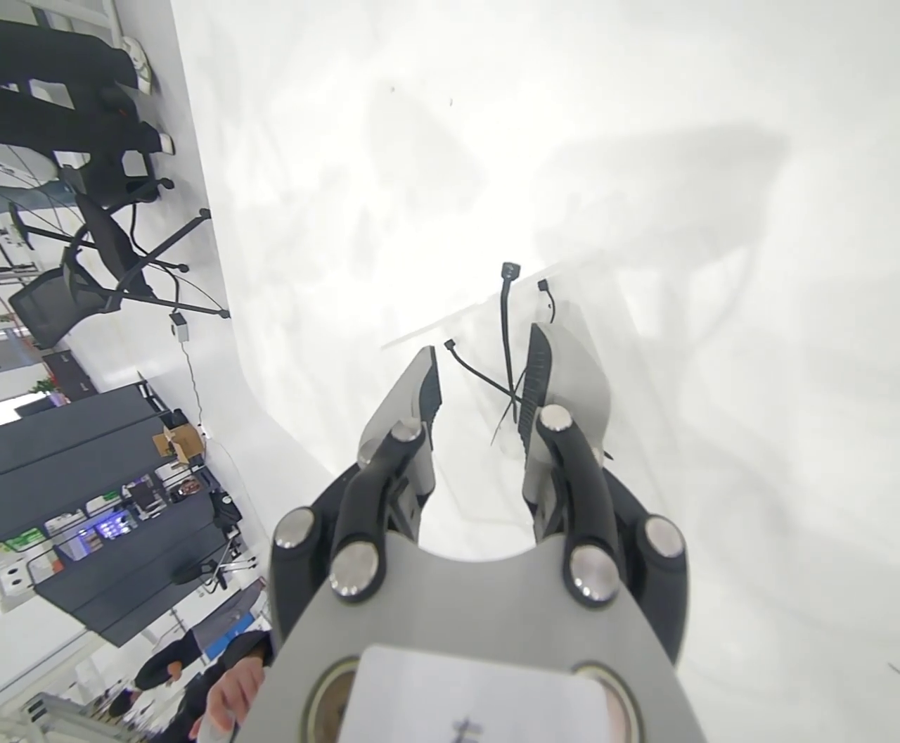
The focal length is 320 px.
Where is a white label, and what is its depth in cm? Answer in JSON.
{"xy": [408, 695], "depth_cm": 4.4}
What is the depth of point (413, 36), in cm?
12.3
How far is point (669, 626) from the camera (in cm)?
6.0
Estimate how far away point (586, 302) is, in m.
0.122
